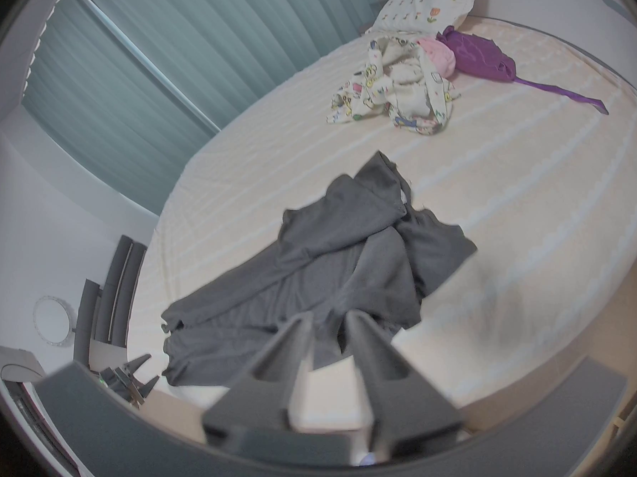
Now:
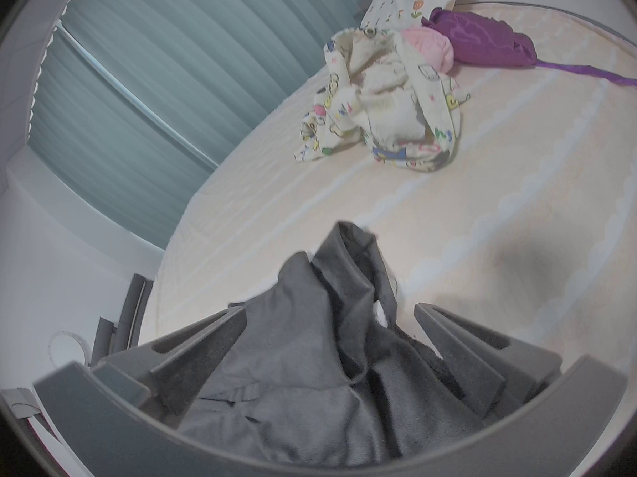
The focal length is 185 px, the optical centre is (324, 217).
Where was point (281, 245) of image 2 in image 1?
[323, 175]
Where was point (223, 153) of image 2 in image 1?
[225, 117]
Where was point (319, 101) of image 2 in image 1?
[356, 81]
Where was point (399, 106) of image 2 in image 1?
[416, 95]
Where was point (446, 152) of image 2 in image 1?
[440, 124]
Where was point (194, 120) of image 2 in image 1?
[200, 81]
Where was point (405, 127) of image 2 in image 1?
[418, 107]
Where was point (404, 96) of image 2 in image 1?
[420, 89]
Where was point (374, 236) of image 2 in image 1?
[395, 164]
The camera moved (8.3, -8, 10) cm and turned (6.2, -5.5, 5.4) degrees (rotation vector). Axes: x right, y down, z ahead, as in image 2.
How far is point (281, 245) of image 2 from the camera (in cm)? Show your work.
Same point in image 1: (323, 175)
Lens distortion: small
Without the rotation = (323, 175) rotated by (-6.2, 5.5, -5.4) degrees = (338, 195)
Disparity in x = 338 - 281 = 57 px
Pixels from centre = 338 - 324 = 14 px
Depth = (focal length * move right - pixels from centre * move ahead) / disparity = (185 * 8.3 - 14 * 10) / 57 = (1535.5 - 140) / 57 = 1395.5 / 57 = 24.5 cm
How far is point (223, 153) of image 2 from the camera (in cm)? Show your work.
Same point in image 1: (225, 117)
Lens distortion: too large to triangulate
Depth by eye: about 142.3 cm
